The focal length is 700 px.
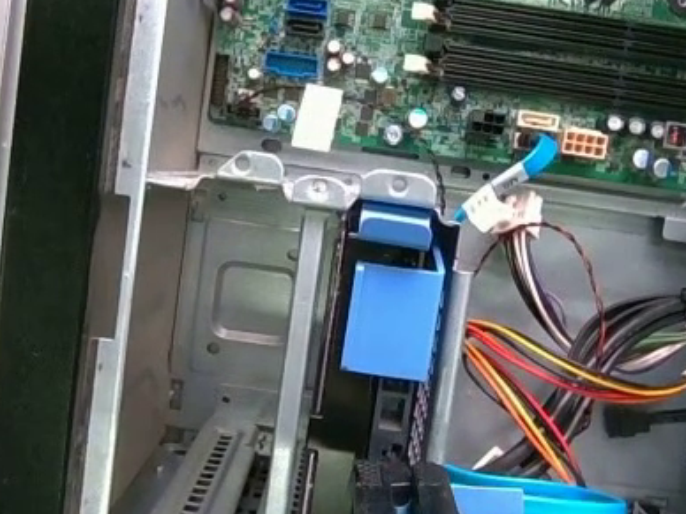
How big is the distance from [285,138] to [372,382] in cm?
15.7

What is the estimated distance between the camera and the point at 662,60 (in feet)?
0.935

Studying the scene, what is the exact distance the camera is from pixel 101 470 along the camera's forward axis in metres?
0.159

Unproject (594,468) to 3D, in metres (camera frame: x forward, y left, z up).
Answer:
(0.329, -0.118, -0.099)

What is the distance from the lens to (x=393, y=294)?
16.3 cm

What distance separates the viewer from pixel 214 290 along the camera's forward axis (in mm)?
320

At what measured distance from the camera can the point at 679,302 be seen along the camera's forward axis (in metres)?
0.265

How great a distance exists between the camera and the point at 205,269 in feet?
1.044

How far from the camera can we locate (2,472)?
152 mm

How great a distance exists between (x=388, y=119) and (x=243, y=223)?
8.0cm

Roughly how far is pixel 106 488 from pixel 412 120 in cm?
19.0

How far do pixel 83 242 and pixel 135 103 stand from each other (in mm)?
31

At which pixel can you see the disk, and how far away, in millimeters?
(391, 313), 163 millimeters

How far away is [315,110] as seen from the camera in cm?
23.7

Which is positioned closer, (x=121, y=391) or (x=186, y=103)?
(x=121, y=391)

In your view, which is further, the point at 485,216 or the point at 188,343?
the point at 188,343

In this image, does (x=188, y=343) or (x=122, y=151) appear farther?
(x=188, y=343)

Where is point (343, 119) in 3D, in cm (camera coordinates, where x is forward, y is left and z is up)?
(29.6, 0.0, 5.9)
